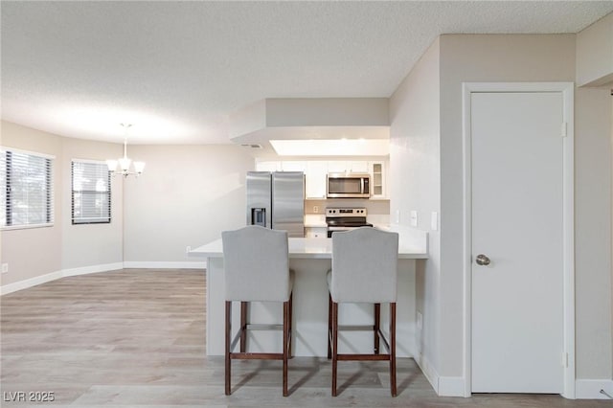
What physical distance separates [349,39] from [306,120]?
51.2 inches

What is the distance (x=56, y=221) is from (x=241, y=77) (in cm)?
444

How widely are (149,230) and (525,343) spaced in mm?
5924

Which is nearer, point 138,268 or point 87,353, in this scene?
point 87,353

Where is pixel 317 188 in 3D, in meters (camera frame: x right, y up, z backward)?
(0.18, 0.26, -5.24)

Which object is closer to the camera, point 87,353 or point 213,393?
point 213,393

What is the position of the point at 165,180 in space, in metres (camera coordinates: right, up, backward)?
(-2.67, 0.44, -6.01)

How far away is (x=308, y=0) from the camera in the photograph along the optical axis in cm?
175

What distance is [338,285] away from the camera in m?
2.18

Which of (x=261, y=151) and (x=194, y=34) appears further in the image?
(x=261, y=151)

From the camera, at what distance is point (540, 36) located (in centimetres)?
211

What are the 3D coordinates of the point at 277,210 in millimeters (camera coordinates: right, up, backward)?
(-446, -95, -4855)

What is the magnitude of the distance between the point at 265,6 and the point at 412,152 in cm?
158

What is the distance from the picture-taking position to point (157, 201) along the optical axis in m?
6.00

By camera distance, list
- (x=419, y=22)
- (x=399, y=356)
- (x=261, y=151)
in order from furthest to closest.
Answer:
(x=261, y=151) → (x=399, y=356) → (x=419, y=22)

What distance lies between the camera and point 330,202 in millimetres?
5496

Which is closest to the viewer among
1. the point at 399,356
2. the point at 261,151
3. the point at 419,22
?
the point at 419,22

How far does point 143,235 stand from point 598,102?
6.50 meters

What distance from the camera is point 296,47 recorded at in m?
2.27

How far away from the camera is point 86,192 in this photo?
5.62 metres

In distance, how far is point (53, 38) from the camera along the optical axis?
7.09 feet

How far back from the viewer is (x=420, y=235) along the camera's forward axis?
2.46 meters

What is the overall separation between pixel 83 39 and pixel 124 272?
14.9 ft
